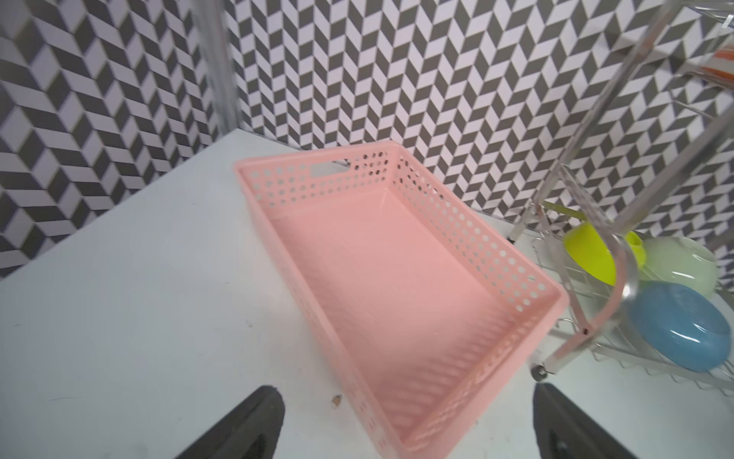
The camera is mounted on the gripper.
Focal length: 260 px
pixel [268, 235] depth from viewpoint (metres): 0.27
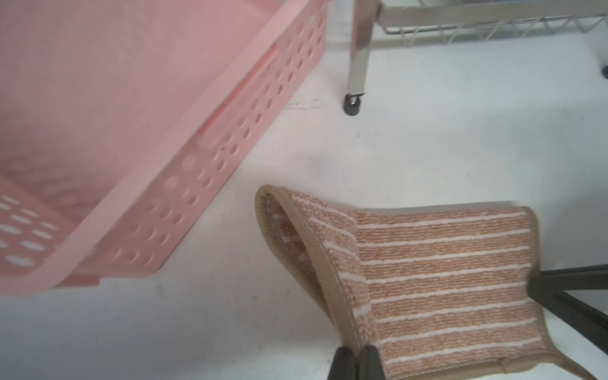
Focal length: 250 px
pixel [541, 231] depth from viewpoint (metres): 0.20
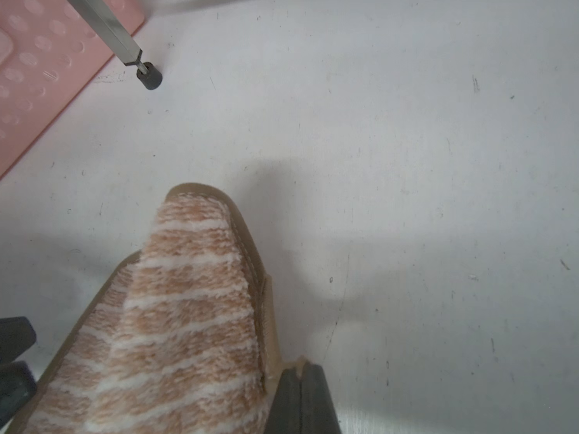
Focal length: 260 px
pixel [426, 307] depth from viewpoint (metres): 0.14
